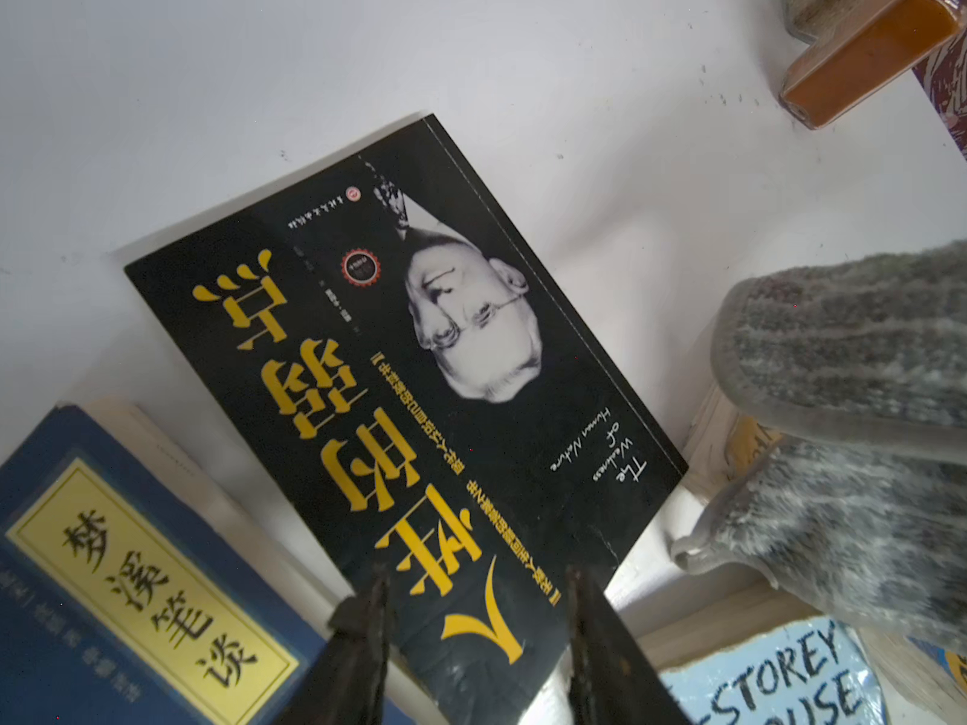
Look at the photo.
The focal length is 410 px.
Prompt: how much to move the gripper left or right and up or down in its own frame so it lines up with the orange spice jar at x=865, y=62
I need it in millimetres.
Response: 256 mm right, 129 mm up.

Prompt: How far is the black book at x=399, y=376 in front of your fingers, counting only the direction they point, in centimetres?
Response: 8.7 cm.

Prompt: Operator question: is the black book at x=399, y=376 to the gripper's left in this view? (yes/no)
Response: Yes.

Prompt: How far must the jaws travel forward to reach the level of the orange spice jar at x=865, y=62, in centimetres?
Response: 25.7 cm.

